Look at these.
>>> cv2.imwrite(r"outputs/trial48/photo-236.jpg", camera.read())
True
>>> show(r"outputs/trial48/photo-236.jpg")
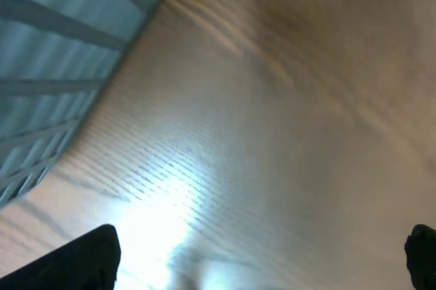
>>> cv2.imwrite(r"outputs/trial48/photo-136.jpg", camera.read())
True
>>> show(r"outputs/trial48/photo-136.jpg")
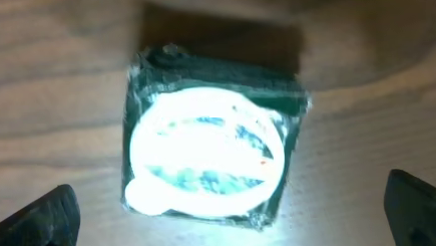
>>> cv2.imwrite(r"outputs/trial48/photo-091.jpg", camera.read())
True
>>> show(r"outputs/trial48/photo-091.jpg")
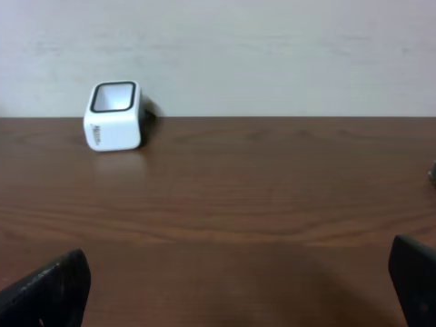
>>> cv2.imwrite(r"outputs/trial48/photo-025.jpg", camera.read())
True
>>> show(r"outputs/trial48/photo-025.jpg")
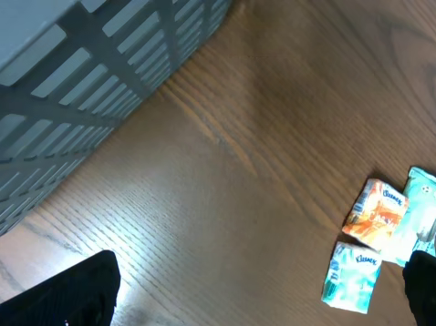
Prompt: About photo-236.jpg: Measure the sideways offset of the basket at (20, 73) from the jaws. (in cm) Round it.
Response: 11 cm left, approximately.

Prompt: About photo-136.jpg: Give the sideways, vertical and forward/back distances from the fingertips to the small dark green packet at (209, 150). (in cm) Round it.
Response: Head 0 cm left, 1 cm up and 2 cm forward.

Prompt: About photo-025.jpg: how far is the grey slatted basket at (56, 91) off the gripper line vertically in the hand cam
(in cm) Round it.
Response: Jog 4 cm up.

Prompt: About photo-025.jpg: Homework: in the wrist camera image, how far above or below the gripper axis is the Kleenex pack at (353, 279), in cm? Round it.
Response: Estimate: 20 cm down.

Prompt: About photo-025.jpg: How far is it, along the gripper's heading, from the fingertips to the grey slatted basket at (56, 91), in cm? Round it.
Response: Estimated 6 cm.

